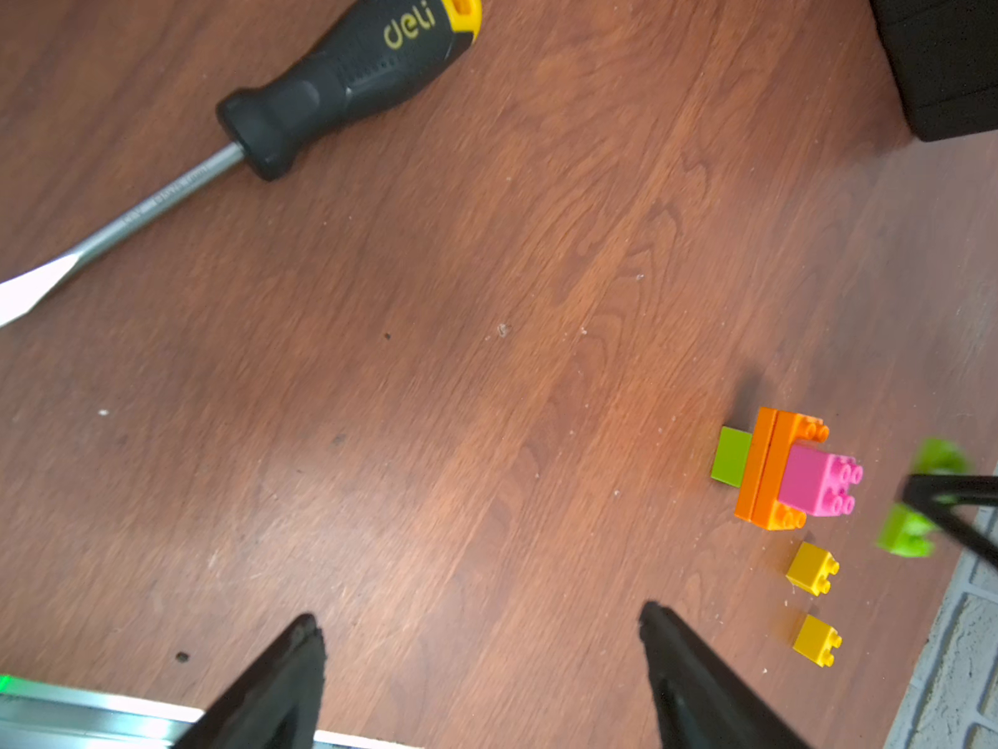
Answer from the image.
| side shift to align with the pink brick located at (819, 474) | Right 18 cm. |
| sideways move to the screwdriver located at (391, 42) | Left 3 cm. |
| jaw tips to the screwdriver located at (391, 42) forward along the gripper's pointing direction | 9 cm. |
| forward TCP travel left to the pink brick located at (819, 474) | 12 cm. |
